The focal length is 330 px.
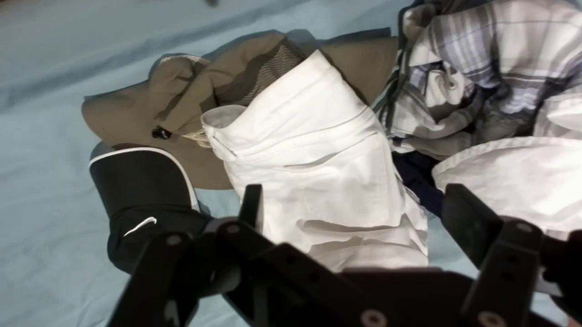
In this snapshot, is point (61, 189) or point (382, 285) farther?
point (61, 189)

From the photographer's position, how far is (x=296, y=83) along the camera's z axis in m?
0.343

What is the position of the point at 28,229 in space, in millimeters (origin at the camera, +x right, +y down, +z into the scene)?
(-380, 93, 480)

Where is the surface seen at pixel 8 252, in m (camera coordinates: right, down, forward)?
(-0.421, 0.131, 0.495)

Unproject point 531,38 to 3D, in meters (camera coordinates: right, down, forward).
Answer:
(0.228, -0.121, 0.320)

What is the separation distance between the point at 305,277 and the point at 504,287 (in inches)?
1.89

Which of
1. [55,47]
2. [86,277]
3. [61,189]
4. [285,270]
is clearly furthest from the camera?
[86,277]

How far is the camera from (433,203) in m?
0.478

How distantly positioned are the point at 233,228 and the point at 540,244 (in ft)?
0.334

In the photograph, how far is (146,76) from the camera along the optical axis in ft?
1.286

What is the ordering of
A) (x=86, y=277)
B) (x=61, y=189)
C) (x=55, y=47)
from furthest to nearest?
(x=86, y=277) > (x=61, y=189) > (x=55, y=47)

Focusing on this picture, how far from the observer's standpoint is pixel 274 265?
0.294ft

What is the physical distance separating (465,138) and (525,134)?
63mm

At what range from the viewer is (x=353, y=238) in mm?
441

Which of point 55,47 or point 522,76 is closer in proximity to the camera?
point 522,76

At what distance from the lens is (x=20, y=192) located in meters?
0.450

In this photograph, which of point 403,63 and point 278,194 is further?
point 278,194

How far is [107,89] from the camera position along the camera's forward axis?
39.5 cm

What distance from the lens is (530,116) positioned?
35.3 centimetres

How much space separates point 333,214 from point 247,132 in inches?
7.13

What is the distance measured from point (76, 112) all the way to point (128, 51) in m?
0.106

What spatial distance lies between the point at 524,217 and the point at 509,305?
0.347m

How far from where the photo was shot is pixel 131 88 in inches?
15.57
